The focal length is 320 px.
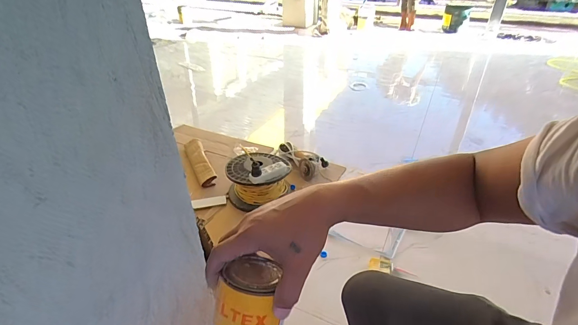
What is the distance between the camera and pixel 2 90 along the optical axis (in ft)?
0.93

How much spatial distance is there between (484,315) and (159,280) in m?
0.52

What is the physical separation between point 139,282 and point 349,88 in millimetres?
1985

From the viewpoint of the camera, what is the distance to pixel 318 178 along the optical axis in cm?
137.5

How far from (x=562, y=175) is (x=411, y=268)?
2.809 feet

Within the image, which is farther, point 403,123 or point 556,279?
point 403,123

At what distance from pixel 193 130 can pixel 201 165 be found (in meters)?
0.34

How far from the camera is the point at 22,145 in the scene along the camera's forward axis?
0.31 metres

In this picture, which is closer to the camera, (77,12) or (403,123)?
(77,12)

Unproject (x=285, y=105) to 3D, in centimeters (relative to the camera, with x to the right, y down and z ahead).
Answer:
(-2.1, -34.1, 193.6)

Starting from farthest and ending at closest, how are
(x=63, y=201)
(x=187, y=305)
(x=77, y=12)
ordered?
(x=187, y=305)
(x=63, y=201)
(x=77, y=12)

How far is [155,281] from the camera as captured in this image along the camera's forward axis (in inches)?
20.63

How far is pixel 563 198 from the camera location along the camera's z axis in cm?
28.3

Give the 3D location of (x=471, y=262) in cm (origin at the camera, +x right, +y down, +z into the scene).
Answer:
(56.3, 30.8, 99.8)

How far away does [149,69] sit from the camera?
41.2 centimetres

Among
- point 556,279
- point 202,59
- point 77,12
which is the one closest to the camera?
point 77,12

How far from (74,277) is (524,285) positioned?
111.9 centimetres

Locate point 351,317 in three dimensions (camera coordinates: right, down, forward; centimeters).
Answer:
(12.2, 30.0, 62.7)

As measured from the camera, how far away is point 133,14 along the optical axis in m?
0.38

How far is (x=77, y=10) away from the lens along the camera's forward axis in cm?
32.2

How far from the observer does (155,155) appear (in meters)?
0.46

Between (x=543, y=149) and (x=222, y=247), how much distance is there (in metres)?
0.33

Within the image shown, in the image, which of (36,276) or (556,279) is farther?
(556,279)
